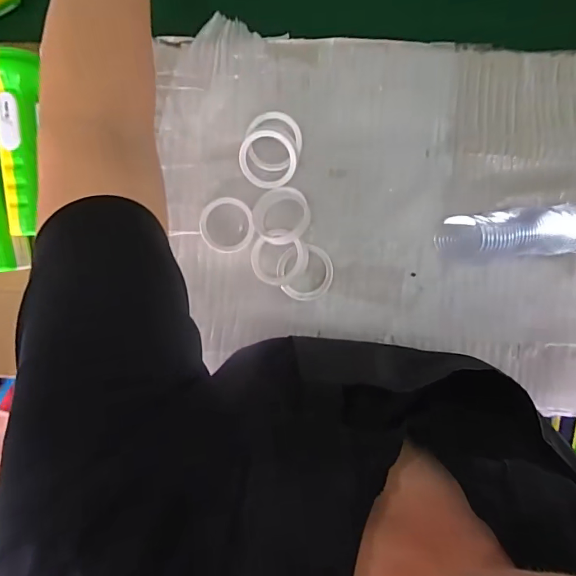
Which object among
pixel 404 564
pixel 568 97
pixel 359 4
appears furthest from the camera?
pixel 359 4

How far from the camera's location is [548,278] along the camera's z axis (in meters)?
0.41

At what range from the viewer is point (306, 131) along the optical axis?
15.91 inches

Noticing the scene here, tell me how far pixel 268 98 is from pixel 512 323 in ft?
1.04

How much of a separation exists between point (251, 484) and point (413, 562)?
0.262 feet

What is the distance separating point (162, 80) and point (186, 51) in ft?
0.12

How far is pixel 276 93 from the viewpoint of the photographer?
15.81 inches

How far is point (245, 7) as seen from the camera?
2.581 feet

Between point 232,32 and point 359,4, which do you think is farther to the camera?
point 359,4

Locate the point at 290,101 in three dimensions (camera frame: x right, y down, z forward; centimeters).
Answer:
(0.2, -17.7, 40.2)

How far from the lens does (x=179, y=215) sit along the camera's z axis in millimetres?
417

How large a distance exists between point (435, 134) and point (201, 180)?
8.93 inches

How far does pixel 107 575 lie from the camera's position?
14.5 centimetres

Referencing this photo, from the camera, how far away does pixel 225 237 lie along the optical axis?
0.41m

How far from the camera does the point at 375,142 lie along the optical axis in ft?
1.32

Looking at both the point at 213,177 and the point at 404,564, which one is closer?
the point at 404,564

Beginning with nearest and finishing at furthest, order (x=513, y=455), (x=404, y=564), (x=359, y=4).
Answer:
(x=404, y=564) < (x=513, y=455) < (x=359, y=4)

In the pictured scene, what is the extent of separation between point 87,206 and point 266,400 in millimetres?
152

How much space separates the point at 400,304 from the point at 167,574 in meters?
0.32

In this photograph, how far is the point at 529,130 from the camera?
15.39 inches

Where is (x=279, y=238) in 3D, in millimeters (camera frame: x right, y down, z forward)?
(-8, -46, 393)

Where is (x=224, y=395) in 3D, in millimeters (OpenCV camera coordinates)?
(-35, 60, 236)

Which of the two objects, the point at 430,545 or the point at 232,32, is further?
the point at 232,32
